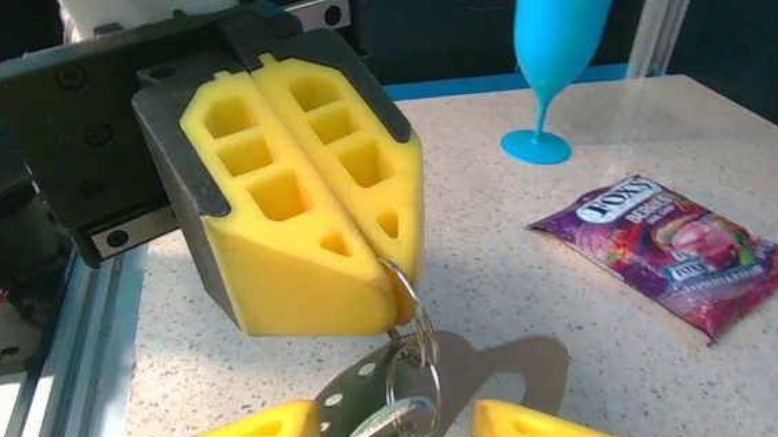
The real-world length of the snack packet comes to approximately 152 mm.
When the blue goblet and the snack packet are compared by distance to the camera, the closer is the snack packet.
